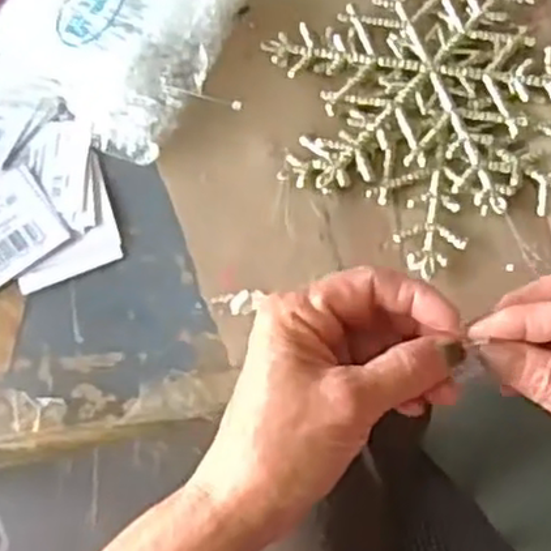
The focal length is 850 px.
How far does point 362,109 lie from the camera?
0.466m

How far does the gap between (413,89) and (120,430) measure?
0.234 meters

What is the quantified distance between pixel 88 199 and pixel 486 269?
0.213 m

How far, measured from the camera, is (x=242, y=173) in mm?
466

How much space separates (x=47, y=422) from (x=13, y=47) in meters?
0.209

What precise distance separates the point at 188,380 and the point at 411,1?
251 millimetres

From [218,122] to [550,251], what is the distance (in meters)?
0.195

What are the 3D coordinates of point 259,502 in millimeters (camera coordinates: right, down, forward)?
(-5, 82, 323)

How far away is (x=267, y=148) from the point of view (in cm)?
46.9

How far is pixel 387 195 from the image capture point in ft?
1.470

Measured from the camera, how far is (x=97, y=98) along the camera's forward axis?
0.479 m

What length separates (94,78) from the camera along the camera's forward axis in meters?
0.480

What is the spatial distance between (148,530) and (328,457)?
0.231 feet

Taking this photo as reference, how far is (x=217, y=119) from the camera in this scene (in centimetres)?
47.9

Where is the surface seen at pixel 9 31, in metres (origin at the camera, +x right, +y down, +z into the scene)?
(-0.146, -0.137, 0.494)

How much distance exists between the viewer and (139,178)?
1.547 ft

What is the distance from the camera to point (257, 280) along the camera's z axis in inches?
17.67

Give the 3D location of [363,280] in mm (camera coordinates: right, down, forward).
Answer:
(36, 2, 344)
